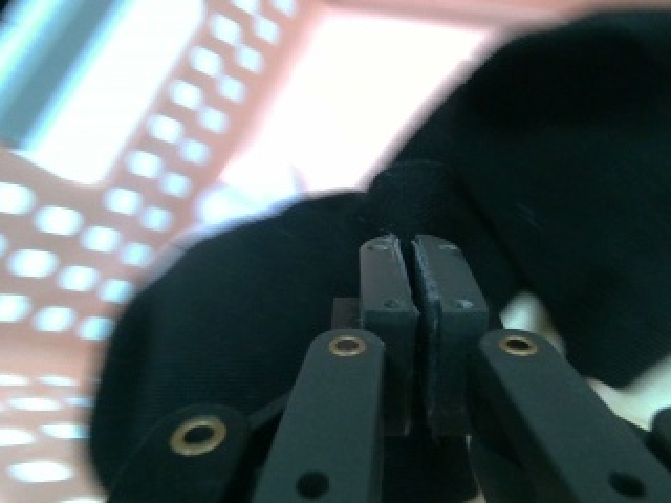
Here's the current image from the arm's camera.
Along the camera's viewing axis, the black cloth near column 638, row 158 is 10.8 centimetres out.
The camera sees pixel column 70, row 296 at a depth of 15.8 centimetres.
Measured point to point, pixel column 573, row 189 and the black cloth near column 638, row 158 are 1.7 centimetres apart.
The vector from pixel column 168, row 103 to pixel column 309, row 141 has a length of 5.3 centimetres.
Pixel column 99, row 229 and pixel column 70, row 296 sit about 2.4 centimetres from each other.
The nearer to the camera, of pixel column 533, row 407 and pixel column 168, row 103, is pixel column 533, row 407.
